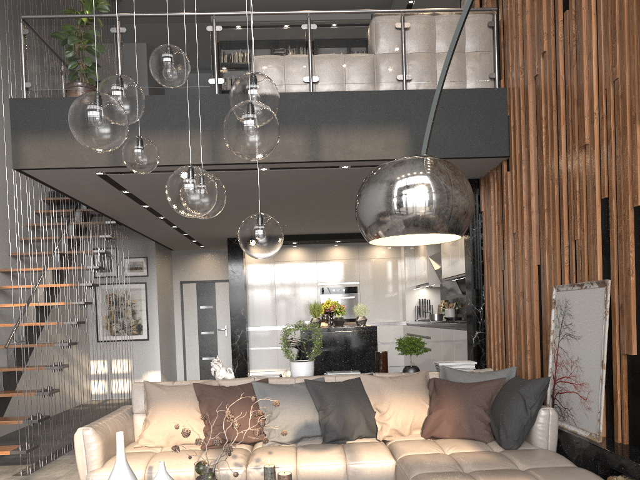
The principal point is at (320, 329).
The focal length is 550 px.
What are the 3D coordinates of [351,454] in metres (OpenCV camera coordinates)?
(0.21, 0.83, 3.62)

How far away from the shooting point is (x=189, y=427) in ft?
13.1

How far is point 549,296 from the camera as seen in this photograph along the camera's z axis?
4186mm

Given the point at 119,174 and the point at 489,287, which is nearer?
the point at 119,174

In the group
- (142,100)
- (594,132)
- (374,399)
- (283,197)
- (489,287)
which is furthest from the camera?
(283,197)

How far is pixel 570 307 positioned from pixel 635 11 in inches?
69.9

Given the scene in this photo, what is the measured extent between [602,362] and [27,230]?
23.1ft

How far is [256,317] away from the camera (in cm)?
950

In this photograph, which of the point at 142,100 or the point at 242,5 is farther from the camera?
the point at 242,5

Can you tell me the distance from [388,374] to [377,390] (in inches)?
13.9

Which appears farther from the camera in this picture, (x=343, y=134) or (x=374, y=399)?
(x=343, y=134)

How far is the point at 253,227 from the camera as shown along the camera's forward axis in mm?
2755

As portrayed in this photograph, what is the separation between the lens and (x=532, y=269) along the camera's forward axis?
4.41m

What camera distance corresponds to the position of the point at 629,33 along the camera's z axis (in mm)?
3093

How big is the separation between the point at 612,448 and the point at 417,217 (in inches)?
100

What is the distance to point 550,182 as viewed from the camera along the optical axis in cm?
408

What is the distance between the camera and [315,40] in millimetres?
4832

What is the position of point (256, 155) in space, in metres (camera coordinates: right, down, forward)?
(-0.26, -0.72, 2.26)

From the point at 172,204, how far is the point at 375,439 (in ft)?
7.55

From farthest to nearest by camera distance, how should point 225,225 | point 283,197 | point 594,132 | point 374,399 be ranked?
point 225,225 > point 283,197 > point 374,399 > point 594,132

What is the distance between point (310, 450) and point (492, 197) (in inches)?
124

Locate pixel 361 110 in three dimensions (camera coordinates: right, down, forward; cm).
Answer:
(36, -191, 478)

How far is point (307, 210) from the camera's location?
7.03 meters
